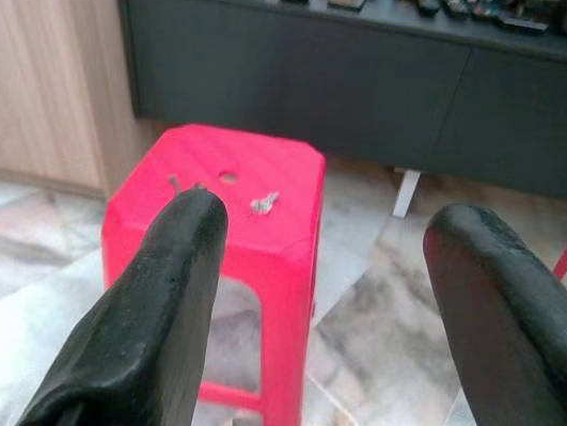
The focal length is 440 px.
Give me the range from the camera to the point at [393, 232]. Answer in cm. ~125.6 centimetres.
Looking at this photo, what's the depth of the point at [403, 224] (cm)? ~128.4 centimetres.
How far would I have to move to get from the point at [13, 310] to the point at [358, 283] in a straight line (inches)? ~30.7 inches.
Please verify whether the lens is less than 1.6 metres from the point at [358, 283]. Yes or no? Yes.
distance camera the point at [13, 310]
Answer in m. ~0.942 metres.
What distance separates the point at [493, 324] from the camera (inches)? ~2.8 inches.
